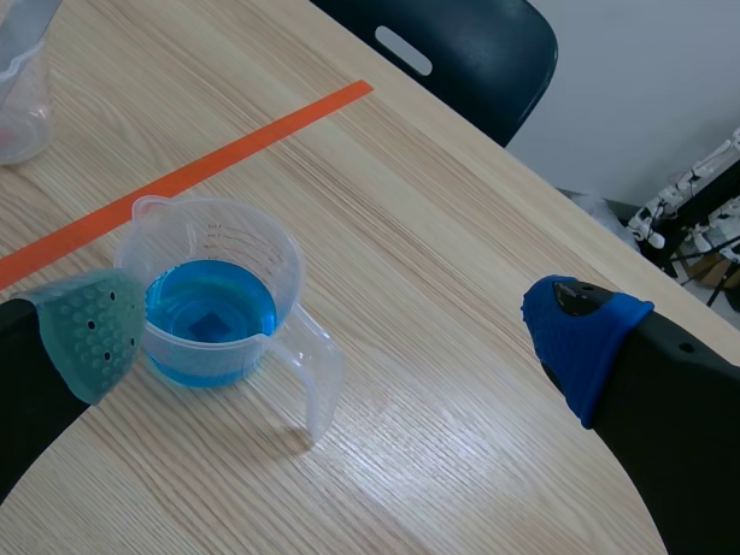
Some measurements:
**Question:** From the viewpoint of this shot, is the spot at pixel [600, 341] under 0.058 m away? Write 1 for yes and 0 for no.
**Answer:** 0

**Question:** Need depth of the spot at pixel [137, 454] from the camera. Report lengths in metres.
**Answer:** 0.267 m

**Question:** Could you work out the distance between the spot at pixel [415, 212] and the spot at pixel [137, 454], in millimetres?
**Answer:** 296 mm

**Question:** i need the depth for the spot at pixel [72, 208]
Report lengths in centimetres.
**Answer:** 33.4 cm

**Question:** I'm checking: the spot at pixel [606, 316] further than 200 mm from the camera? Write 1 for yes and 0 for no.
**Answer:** 0

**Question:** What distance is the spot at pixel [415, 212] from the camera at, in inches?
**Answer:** 17.4 in

